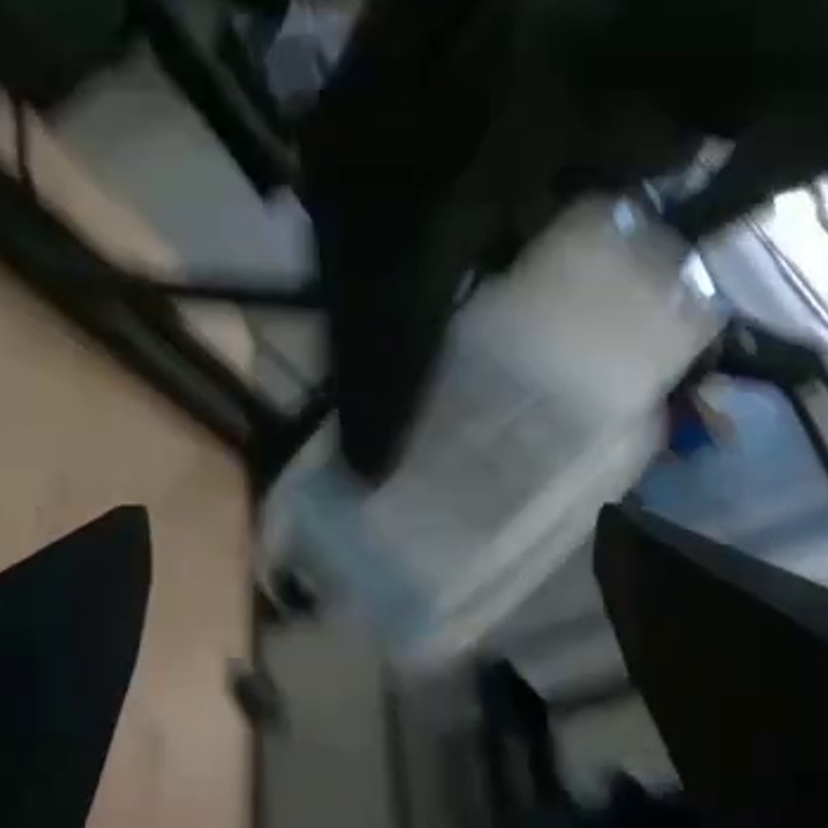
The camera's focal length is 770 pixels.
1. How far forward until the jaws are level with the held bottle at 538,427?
About 5.0cm, forward only.
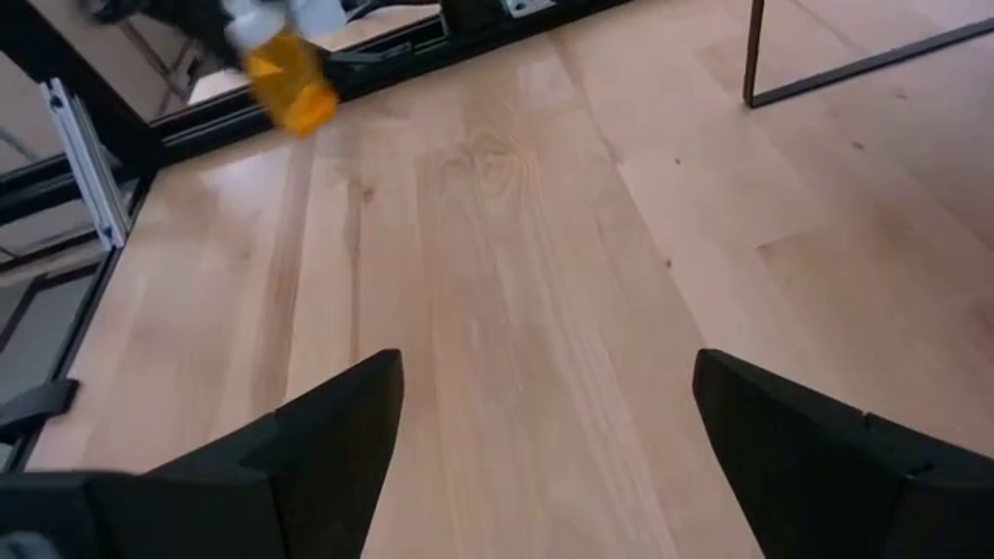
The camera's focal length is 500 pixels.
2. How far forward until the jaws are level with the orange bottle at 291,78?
About 23.9cm, forward only.
